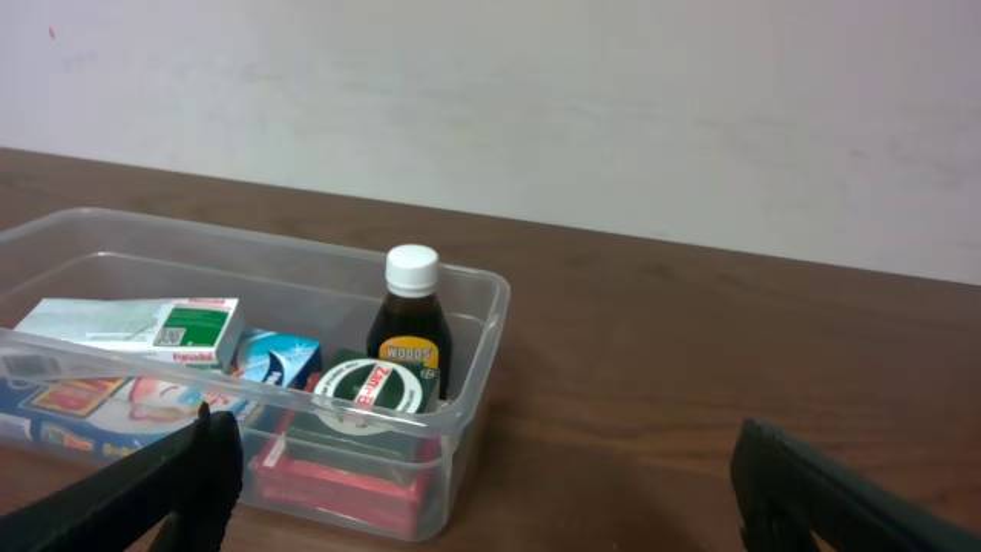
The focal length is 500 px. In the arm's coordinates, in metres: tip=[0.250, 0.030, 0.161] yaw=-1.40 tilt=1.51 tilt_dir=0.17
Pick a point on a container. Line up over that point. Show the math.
Container: at (89, 253)
Going straight down, the gripper lands: below the image
Error right in the image ≈ -0.280 m
Error up in the image ≈ 0.244 m
Image right, in the arm's axes = (cos(yaw), sin(yaw)) = (cos(-1.40), sin(-1.40)) = (0.170, -0.985)
Image up, in the arm's axes = (-sin(yaw), cos(yaw)) = (0.985, 0.170)
Move = error right × image right + error up × image up = -0.280 × (0.170, -0.985) + 0.244 × (0.985, 0.170) = (0.193, 0.317) m
Goal = tip + move = (0.250, 0.030) + (0.193, 0.317) = (0.443, 0.347) m
Length of the move = √(0.193² + 0.317²) = 0.371 m
Lined up before the move (within 0.02 m)? 0.371 ≥ 0.02, so no
